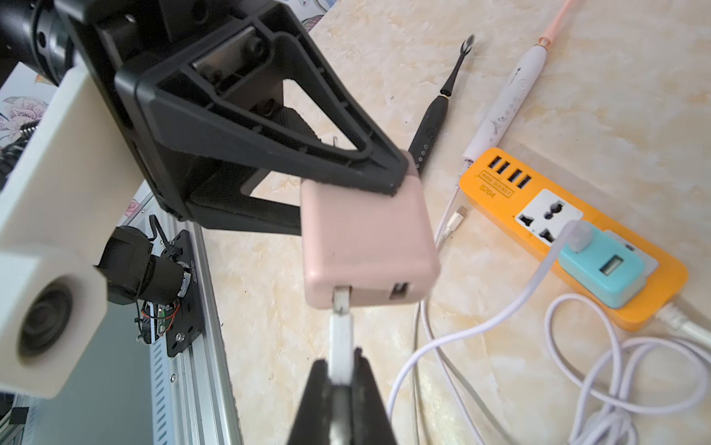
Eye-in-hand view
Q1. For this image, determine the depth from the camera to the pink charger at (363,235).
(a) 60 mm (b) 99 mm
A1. b

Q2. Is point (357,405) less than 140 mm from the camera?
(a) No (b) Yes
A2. b

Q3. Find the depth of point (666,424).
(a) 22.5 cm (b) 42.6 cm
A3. a

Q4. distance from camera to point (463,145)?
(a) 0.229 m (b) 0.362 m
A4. b

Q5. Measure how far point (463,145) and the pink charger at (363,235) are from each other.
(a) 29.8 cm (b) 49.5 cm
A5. a

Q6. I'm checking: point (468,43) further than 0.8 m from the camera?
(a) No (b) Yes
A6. a

